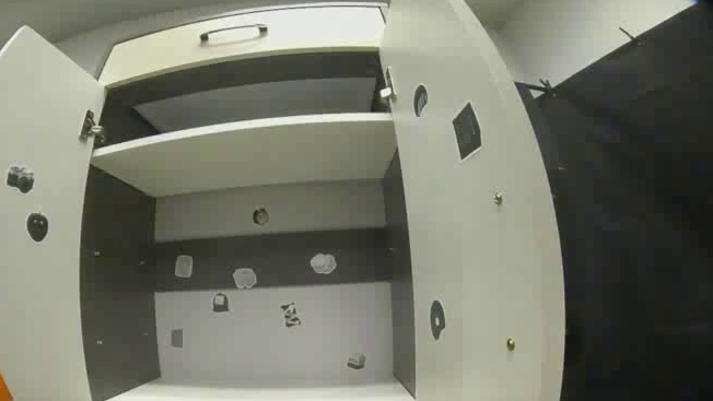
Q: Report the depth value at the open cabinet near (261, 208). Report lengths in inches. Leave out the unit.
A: 30.4
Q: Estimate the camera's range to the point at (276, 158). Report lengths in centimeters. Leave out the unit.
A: 62.8
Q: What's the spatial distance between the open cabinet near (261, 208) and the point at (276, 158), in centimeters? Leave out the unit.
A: 19.2
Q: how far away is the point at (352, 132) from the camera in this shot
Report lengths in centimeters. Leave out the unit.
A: 56.1
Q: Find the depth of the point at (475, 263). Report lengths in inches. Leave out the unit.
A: 10.9
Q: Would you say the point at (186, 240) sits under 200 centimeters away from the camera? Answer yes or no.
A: yes
